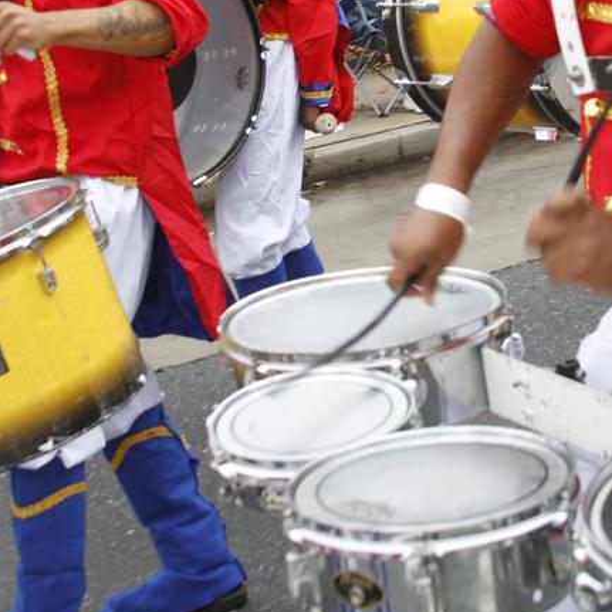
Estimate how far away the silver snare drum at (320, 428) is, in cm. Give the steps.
Edges: (230, 494), (410, 382)
True size ≈ 31.5 cm
Size in pixels = √((410 - 230)² + (494 - 382)²) = 212 px
Focal length ≈ 1680 px
Depth = focal length · true size / size in pixels = 1680 · 31.5 / 212 = 249.6 cm
